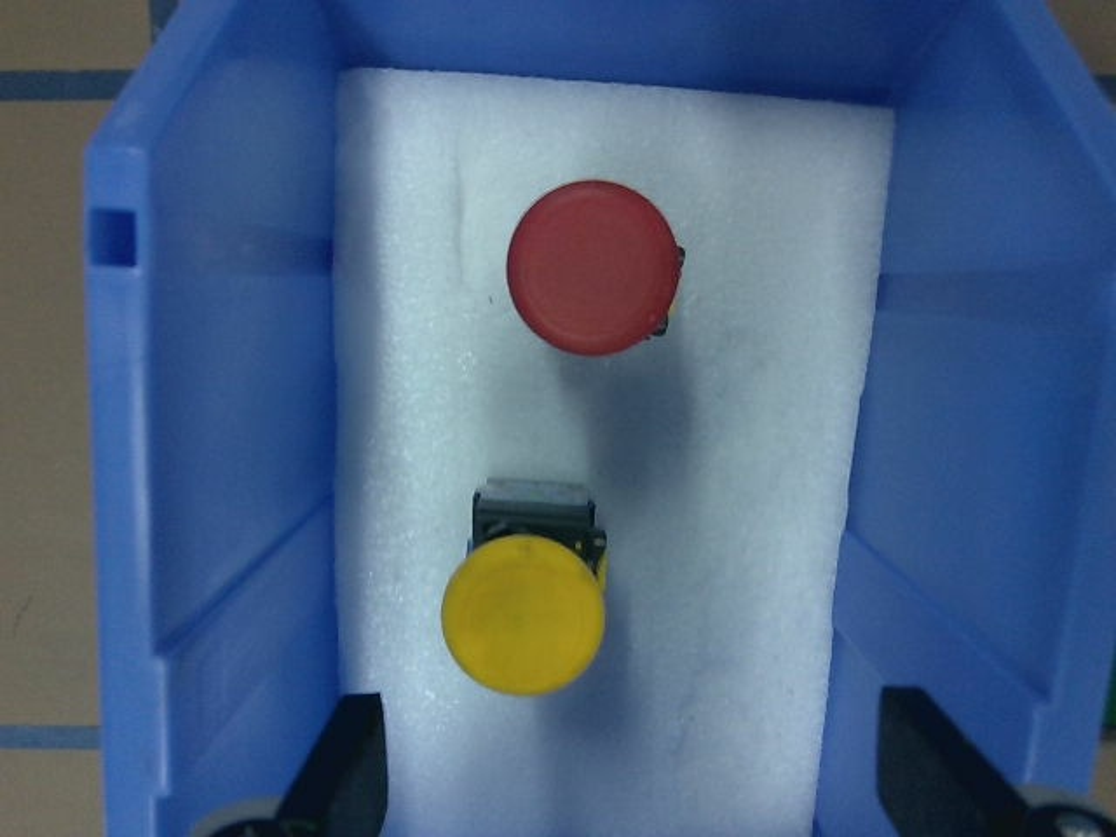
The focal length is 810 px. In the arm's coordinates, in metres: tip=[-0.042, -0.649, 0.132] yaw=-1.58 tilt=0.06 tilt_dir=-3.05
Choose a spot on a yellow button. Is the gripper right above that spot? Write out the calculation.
Yellow button: at (525, 614)
Where the gripper would land: (612, 631)
Gap right in the image: about -0.021 m
Gap up in the image: about 0.006 m
Image right, in the arm's axes = (cos(yaw), sin(yaw)) = (cos(-1.58), sin(-1.58)) = (-0.009, -1.000)
Image up, in the arm's axes = (-sin(yaw), cos(yaw)) = (1.000, -0.009)
Move = gap right * image right + gap up * image up = -0.021 * (-0.009, -1.000) + 0.006 * (1.000, -0.009) = (0.006, 0.021) m
Target = tip + move = (-0.042, -0.649) + (0.006, 0.021) = (-0.036, -0.628) m
Length of the move = sqrt(0.006^2 + 0.021^2) = 0.022 m
Lined up (within 0.02 m)? 0.022 >= 0.02, so no
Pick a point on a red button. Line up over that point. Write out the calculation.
Red button: at (592, 265)
Where the gripper would land: (612, 631)
Gap right in the image: about -0.005 m
Gap up in the image: about 0.088 m
Image right, in the arm's axes = (cos(yaw), sin(yaw)) = (cos(-1.58), sin(-1.58)) = (-0.009, -1.000)
Image up, in the arm's axes = (-sin(yaw), cos(yaw)) = (1.000, -0.009)
Move = gap right * image right + gap up * image up = -0.005 * (-0.009, -1.000) + 0.088 * (1.000, -0.009) = (0.088, 0.004) m
Target = tip + move = (-0.042, -0.649) + (0.088, 0.004) = (0.046, -0.645) m
Length of the move = sqrt(0.088^2 + 0.004^2) = 0.088 m
Lined up before moving (within 0.02 m)? 0.088 >= 0.02, so no
